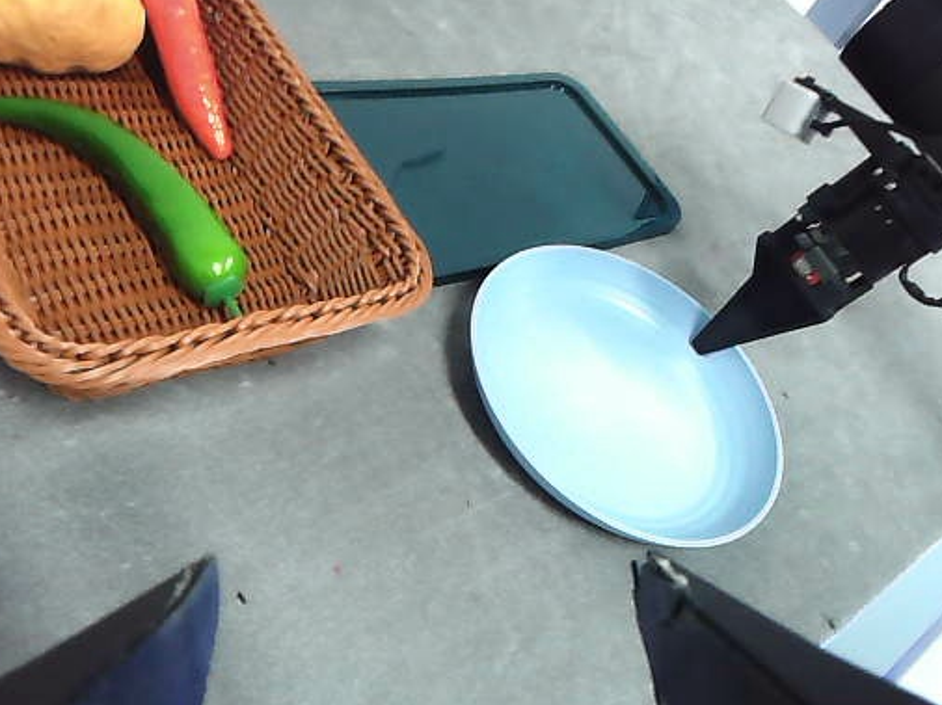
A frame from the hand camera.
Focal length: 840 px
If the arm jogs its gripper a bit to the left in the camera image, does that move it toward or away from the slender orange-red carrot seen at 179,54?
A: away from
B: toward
B
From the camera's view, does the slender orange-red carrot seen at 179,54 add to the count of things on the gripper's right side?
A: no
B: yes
A
